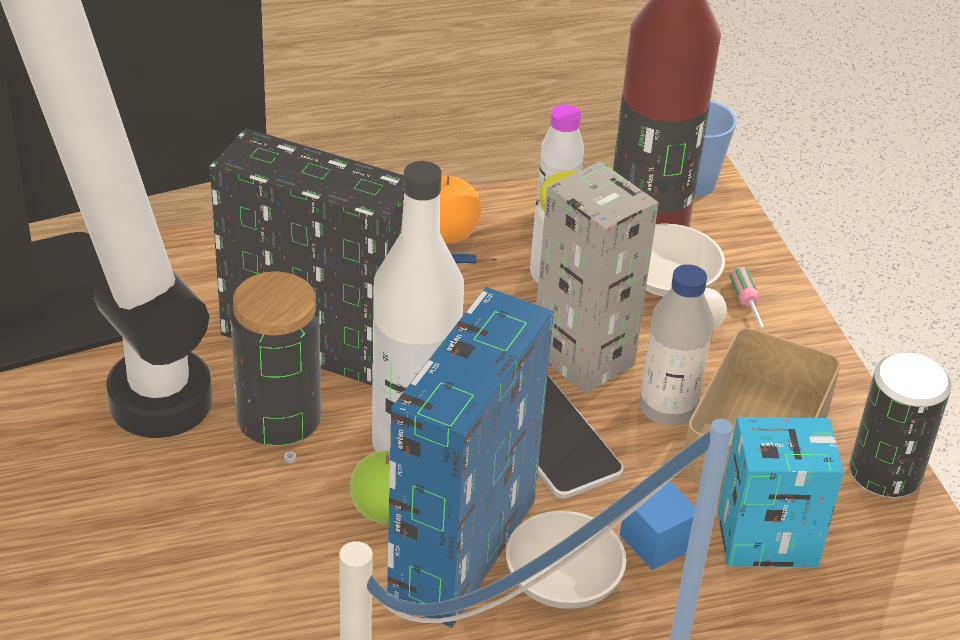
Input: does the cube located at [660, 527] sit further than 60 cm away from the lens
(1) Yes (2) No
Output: (1) Yes
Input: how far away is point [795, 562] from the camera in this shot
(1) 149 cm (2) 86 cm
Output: (1) 149 cm
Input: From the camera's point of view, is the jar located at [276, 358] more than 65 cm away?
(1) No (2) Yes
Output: (2) Yes
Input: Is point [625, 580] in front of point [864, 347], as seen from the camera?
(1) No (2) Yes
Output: (2) Yes
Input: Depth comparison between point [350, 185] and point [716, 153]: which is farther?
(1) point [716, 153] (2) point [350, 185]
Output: (1) point [716, 153]
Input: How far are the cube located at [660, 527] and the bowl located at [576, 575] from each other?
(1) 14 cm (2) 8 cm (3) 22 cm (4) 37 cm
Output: (2) 8 cm
